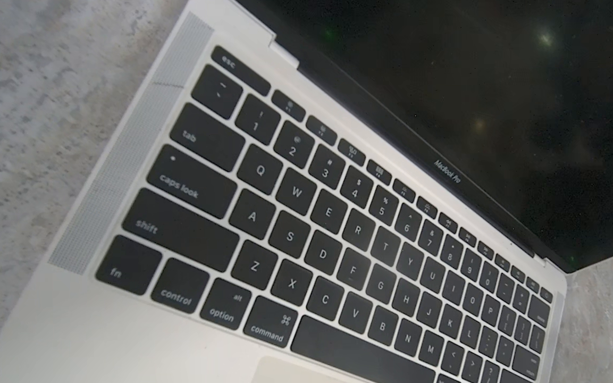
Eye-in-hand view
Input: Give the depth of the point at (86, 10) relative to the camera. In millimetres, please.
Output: 156mm
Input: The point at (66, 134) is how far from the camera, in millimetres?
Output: 146mm
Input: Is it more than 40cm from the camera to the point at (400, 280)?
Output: no
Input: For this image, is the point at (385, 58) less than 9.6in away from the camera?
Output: yes
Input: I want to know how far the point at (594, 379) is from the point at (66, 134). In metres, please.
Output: 0.393m
